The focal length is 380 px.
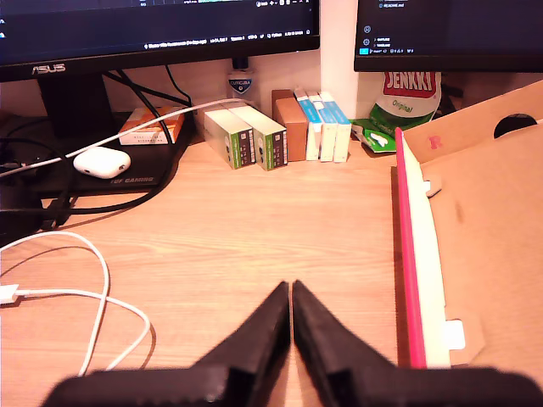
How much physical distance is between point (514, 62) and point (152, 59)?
0.414 metres

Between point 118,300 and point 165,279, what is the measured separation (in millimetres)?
39

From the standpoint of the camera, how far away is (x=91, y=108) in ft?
1.742

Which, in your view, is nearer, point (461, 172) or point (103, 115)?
point (461, 172)

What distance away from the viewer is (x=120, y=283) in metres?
0.320

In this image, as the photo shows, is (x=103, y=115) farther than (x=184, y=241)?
Yes

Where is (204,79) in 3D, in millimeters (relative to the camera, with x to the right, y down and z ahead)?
(-116, -202, 586)

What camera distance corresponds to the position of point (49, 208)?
40.2 centimetres

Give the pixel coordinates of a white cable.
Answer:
(103, 296)

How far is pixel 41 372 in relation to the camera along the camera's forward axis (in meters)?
0.253

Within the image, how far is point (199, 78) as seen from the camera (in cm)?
58.4

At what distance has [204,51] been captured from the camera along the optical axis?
1.559 ft

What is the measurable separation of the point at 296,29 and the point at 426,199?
0.936 feet

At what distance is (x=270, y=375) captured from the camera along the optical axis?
89 millimetres

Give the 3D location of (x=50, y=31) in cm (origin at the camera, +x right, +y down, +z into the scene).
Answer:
(-24.7, -19.3, 41.2)

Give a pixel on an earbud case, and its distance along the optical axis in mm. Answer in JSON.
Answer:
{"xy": [103, 162], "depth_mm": 449}

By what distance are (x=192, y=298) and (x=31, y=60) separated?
1.079 feet

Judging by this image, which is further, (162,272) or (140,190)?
(140,190)

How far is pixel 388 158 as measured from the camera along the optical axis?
503 mm
